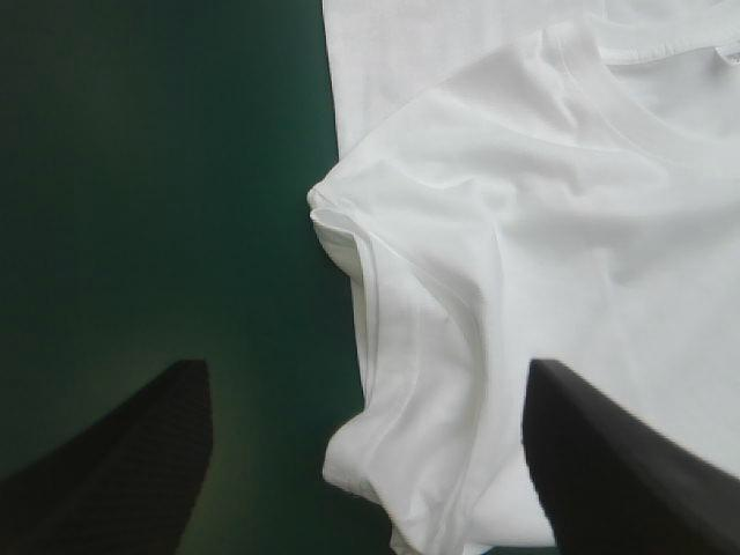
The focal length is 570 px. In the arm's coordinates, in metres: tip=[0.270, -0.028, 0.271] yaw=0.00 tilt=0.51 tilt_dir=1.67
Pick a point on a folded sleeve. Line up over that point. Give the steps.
Folded sleeve: pixel (404, 347)
Spot straight below the gripper: (388, 359)
Gap right in the image ≈ 0.008 m
Gap up in the image ≈ 0.006 m
Image right, in the arm's axes = (cos(yaw), sin(yaw)) = (cos(0.00), sin(0.00)) = (1.000, 0.000)
Image up, in the arm's axes = (-sin(yaw), cos(yaw)) = (0.000, 1.000)
Move = gap right · image right + gap up · image up = 0.008 · (1.000, 0.000) + 0.006 · (0.000, 1.000) = (0.008, 0.006) m
Goal = tip + move = (0.270, -0.028) + (0.008, 0.006) = (0.278, -0.022) m
Length of the move = √(0.008² + 0.006²) = 0.010 m
Already lined up (within 0.02 m)? 0.010 < 0.02, so yes
